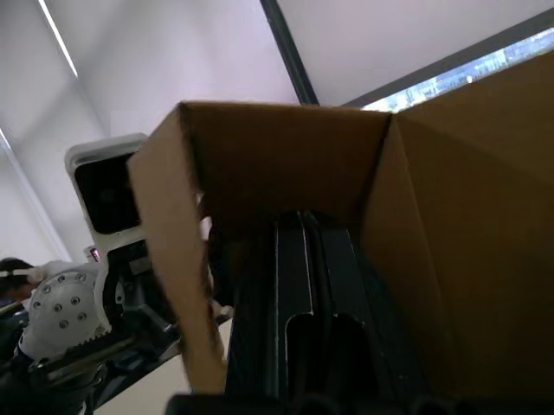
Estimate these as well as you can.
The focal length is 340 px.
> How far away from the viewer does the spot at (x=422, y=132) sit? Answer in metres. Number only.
0.096
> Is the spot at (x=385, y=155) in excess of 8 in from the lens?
No
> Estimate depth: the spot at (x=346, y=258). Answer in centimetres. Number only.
7.1
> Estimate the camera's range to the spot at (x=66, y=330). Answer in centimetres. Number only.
22.6
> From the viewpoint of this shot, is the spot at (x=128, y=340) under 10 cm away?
No
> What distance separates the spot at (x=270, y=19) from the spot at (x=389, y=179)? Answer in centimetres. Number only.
89.1
